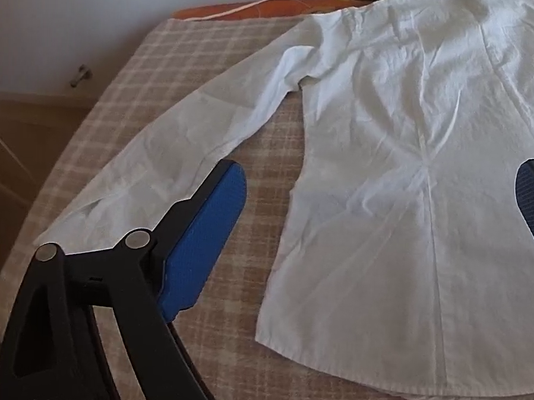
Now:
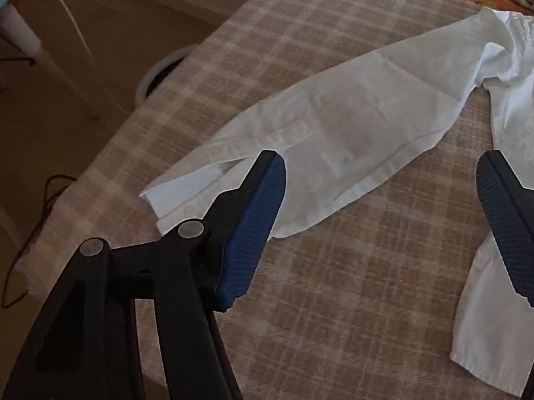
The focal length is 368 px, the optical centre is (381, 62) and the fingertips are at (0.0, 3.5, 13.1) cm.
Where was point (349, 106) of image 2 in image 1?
[167, 141]
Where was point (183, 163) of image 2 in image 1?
[59, 217]
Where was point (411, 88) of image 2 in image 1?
[215, 111]
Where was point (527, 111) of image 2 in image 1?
[344, 97]
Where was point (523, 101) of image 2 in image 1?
[339, 89]
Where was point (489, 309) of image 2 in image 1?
[295, 290]
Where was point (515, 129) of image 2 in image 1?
[326, 118]
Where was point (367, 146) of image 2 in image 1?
[180, 170]
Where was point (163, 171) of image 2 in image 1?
[49, 227]
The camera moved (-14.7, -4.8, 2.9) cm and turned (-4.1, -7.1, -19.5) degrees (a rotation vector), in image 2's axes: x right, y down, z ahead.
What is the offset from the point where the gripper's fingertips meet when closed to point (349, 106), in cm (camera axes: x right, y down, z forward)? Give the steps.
Same point in image 1: (167, 141)
Lens distortion: too large to triangulate
Estimated depth ≈ 29.9 cm
Right of the camera = (x − centre x) × depth ÷ focal length = (349 − 381) × 29.9 ÷ 368 = -2.6 cm
Down from the camera = (y − centre y) × depth ÷ focal length = (106 − 62) × 29.9 ÷ 368 = 3.6 cm
Offset = (right, down, depth) − fingertips = (-2.6, 3.6, 29.9) − (0.0, 3.5, 13.1) = (-2.6, 0.1, 16.8) cm
Between the fingers? no
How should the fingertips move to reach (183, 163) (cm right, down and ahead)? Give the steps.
Same point in image 1: (59, 217)
Lens distortion: noticeable, but triangulation still works here
With the camera's turn undone = (59, 217) rotated by (4.1, 7.1, 19.5) degrees = (111, 79)
Disparity in y = 79 − 163 = -84 px
Pixels from centre = 79 − 62 = 17 px
Depth = (focal length × move down − pixels from centre × move ahead) ÷ disparity = (368 × (-4.8) − 17 × 2.9) ÷ (-84) = (-1766.4 − 49.3) ÷ (-84) = -1815.7 ÷ (-84) = 21.6 cm
Right of the camera ≈ -13.3 cm
Down from the camera ≈ 6.8 cm
Offset = (right, down, depth) − fingertips = (-13.3, 6.8, 21.6) − (0.0, 3.5, 13.1) = (-13.3, 3.3, 8.5) cm
Between the fingers? no
